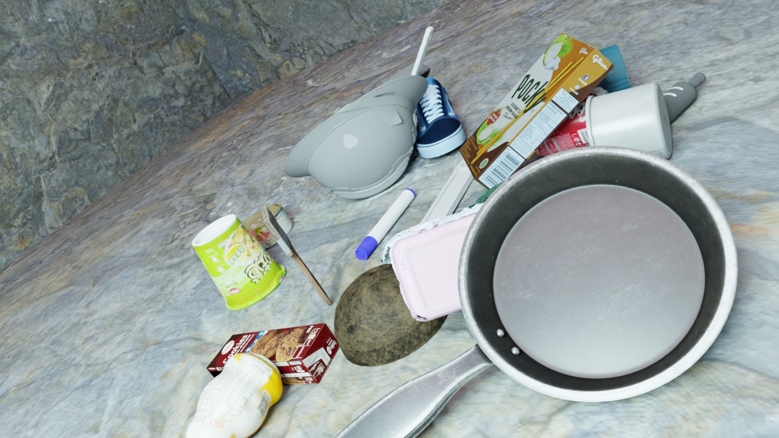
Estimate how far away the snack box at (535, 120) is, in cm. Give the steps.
Endpoints: (591, 45), (473, 176)
Physical span: about 20.7 cm
Span in the image = sqrt((591 - 473)^2 + (176 - 45)^2) = 176 px
Focal length: about 560 px
Depth = focal length * physical span / span in the image = 560 * 20.7 / 176 = 65.9 cm
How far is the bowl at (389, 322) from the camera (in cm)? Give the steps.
Endpoints: (399, 281), (339, 346)
Physical span: about 8.7 cm
Span in the image = sqrt((399 - 339)^2 + (346 - 281)^2) = 88 px
Depth = focal length * physical span / span in the image = 560 * 8.7 / 88 = 55.4 cm
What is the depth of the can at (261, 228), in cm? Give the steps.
Endpoints: (253, 236), (286, 213)
Physical span: about 6.8 cm
Span in the image = sqrt((286 - 253)^2 + (236 - 213)^2) = 40 px
Depth = focal length * physical span / span in the image = 560 * 6.8 / 40 = 95.2 cm
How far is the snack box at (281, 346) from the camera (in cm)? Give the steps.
Endpoints: (209, 363), (336, 351)
Physical span: about 13.5 cm
Span in the image = sqrt((336 - 209)^2 + (363 - 351)^2) = 128 px
Depth = focal length * physical span / span in the image = 560 * 13.5 / 128 = 59.1 cm
